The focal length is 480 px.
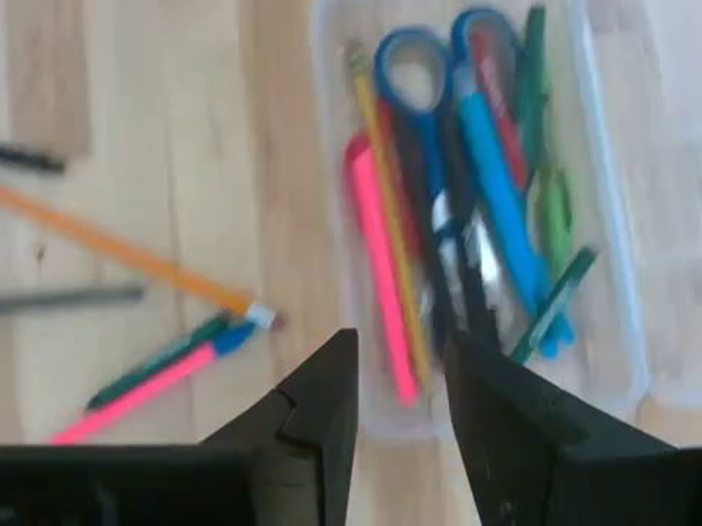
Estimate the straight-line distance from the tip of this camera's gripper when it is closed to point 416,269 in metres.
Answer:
0.13

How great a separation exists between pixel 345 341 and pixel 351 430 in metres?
0.02

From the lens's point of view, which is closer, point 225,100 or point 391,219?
point 391,219

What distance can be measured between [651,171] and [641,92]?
0.04 meters

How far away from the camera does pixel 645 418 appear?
0.765 feet

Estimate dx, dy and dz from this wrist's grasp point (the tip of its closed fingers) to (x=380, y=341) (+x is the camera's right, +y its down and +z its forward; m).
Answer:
(0.003, 0.021, 0.135)

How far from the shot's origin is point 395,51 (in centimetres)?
25.1

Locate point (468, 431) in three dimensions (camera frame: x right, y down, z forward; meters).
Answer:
(0.022, 0.032, 0.088)

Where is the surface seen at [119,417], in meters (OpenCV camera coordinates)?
(-0.121, 0.081, 0.248)

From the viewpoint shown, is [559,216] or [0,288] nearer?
[559,216]

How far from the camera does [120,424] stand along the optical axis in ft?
0.82

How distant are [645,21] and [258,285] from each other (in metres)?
0.25

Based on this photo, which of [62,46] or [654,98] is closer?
[654,98]

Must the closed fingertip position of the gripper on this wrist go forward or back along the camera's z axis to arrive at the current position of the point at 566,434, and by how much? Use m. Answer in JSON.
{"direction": "back", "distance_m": 0.048}

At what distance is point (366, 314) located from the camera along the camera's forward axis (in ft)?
0.81

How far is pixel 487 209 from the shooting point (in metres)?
0.23

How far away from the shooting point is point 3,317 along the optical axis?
257 mm

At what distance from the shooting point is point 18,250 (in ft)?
0.85

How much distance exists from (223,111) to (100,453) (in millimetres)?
248

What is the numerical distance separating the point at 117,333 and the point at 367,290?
13.5cm

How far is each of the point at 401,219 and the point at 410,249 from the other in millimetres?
15

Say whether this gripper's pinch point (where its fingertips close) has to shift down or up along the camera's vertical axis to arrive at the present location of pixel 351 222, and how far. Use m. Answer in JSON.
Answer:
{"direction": "up", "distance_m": 0.040}

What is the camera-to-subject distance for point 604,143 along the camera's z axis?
244 millimetres

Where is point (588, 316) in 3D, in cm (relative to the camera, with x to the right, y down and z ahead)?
(12.0, 2.7, 23.8)

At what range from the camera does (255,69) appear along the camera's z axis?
0.26 m
